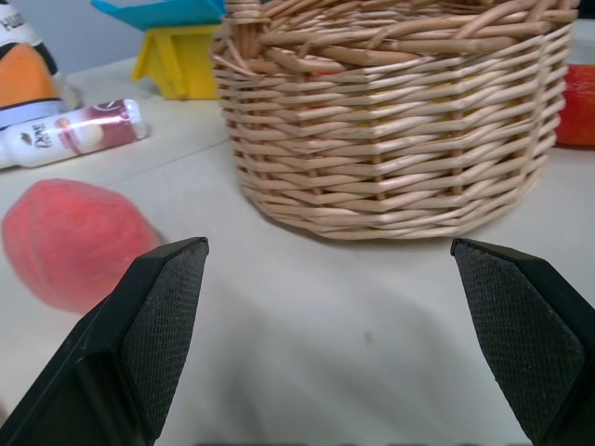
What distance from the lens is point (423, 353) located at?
5.76 inches

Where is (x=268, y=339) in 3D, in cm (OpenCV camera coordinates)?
(-1.3, 5.0, 16.1)

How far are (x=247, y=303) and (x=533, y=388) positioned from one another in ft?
0.430

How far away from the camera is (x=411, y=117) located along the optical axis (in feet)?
0.509

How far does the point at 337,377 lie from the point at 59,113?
37.3 centimetres

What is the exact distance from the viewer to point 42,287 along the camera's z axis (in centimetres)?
17.0

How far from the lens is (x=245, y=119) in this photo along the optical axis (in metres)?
0.184

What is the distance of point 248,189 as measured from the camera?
0.745ft

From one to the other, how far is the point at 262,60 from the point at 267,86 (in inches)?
0.45

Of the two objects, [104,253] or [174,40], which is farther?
[174,40]

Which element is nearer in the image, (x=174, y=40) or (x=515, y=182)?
(x=515, y=182)

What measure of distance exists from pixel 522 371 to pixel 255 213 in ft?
0.610

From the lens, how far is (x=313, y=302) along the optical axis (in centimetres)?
17.5

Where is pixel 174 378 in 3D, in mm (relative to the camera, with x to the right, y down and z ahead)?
(-27, 33, 79)

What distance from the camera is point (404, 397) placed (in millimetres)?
134

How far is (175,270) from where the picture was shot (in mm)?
81

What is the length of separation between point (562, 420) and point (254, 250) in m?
0.166

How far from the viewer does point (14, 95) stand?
0.342 m

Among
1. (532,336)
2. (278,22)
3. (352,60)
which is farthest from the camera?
(278,22)

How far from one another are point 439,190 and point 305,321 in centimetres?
8.7

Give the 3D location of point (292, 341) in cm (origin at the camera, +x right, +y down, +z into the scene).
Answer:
(-0.3, 5.1, 15.9)

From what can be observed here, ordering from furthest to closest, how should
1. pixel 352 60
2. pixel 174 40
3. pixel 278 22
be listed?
1. pixel 174 40
2. pixel 278 22
3. pixel 352 60
